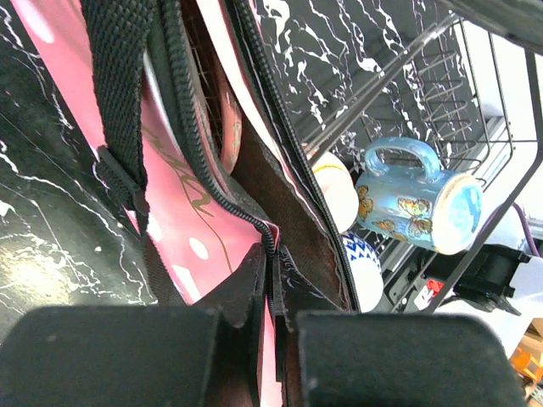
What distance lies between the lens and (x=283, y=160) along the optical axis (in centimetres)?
11.3

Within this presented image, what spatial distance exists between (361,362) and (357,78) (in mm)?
421

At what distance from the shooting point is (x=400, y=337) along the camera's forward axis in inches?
1.25

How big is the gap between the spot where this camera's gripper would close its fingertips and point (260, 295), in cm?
6.1

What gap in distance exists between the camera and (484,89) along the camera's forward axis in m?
0.574

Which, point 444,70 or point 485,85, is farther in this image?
point 485,85

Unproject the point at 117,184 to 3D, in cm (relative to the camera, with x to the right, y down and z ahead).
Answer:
(-5.4, -0.8, 11.4)

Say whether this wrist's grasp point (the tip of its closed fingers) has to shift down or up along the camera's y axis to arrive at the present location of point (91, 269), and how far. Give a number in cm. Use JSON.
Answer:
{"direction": "down", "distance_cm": 3.5}

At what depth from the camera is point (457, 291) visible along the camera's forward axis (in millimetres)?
472

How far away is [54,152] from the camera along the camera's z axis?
0.257m

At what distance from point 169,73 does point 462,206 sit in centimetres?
32.1

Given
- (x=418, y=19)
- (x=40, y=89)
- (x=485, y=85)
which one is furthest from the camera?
(x=485, y=85)

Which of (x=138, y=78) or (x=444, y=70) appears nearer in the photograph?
(x=138, y=78)

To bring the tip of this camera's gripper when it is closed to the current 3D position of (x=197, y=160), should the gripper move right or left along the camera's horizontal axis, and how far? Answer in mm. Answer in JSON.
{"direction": "left", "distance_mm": 21}

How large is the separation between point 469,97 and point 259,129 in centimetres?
56.3

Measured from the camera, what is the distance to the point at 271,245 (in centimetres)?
12.2

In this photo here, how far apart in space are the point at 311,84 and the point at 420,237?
203mm

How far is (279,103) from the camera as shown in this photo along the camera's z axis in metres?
0.100

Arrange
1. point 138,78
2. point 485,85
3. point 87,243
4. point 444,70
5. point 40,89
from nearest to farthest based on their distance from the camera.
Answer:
1. point 138,78
2. point 40,89
3. point 87,243
4. point 444,70
5. point 485,85

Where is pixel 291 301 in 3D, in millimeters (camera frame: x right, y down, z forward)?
(5, 23, 82)

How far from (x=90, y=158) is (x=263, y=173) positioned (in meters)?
0.211

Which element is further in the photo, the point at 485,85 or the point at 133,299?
the point at 485,85

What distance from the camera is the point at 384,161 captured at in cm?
44.6

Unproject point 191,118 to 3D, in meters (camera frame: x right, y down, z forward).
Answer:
(-0.023, -0.025, 0.094)

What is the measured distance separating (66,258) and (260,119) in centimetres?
25.0

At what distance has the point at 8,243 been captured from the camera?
252 millimetres

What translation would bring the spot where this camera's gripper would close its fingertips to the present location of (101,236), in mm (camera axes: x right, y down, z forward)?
(-147, 7, 137)
